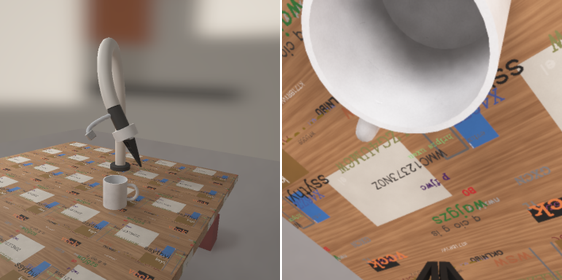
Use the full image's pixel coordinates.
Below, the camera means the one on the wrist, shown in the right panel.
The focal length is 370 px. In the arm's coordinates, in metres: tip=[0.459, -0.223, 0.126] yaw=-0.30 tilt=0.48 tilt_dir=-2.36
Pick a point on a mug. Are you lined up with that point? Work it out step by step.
Mug: pixel (406, 59)
Going straight down, the gripper lands at: (472, 125)
Error right in the image ≈ -0.039 m
Error up in the image ≈ 0.057 m
Image right, in the arm's axes = (cos(yaw), sin(yaw)) = (cos(-0.30), sin(-0.30)) = (0.955, -0.296)
Image up, in the arm's axes = (-sin(yaw), cos(yaw)) = (0.296, 0.955)
Move = error right × image right + error up × image up = -0.039 × (0.955, -0.296) + 0.057 × (0.296, 0.955) = (-0.020, 0.066) m
New position = tip + move = (0.459, -0.223) + (-0.020, 0.066) = (0.439, -0.157) m
Distance to move = √((-0.020)² + 0.066²) = 0.069 m
Lined up (within 0.02 m)? 0.069 ≥ 0.02, so no
